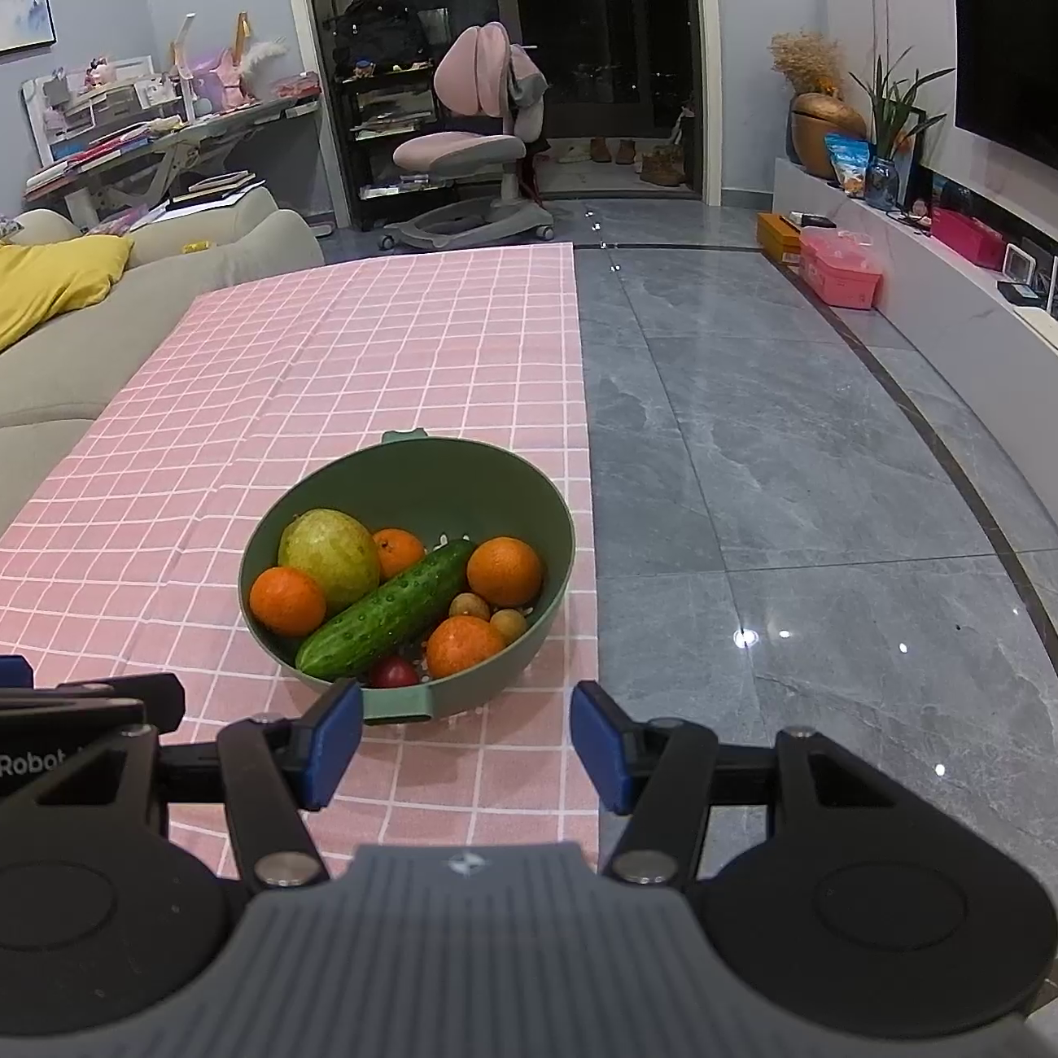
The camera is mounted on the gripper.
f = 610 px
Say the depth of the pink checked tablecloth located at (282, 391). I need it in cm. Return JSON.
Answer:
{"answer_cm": 65}
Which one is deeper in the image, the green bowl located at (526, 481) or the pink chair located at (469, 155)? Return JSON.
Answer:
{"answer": "pink chair"}
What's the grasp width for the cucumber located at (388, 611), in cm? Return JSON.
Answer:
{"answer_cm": 4}
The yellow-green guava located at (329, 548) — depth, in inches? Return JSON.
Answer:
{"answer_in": 14}
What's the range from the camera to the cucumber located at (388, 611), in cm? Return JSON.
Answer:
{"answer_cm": 35}
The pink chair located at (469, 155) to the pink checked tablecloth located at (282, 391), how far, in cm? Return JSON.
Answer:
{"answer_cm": 164}
